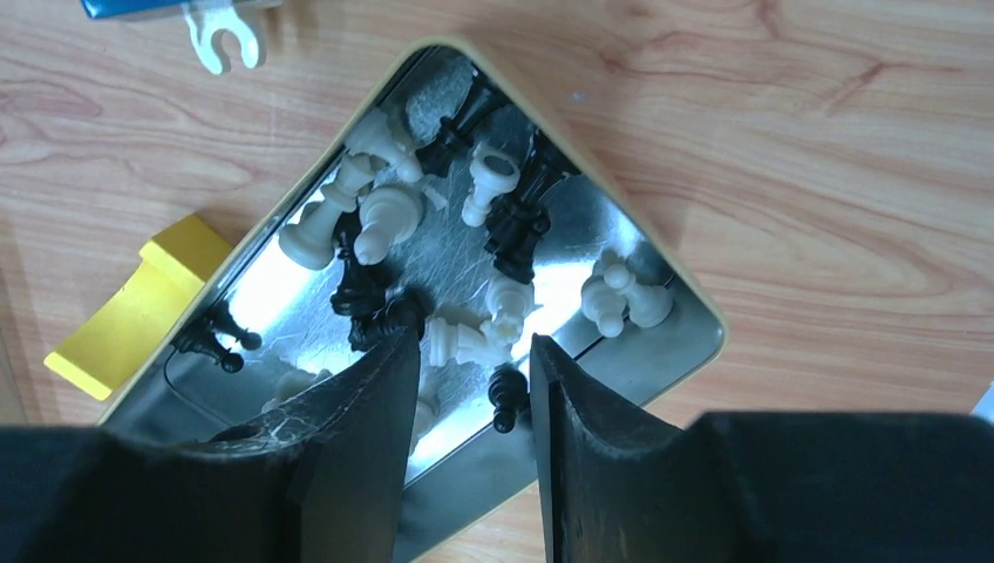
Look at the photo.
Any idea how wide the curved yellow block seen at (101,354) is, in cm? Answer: Something like 2.2 cm.
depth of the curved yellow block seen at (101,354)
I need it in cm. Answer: I'd say 18.6 cm.
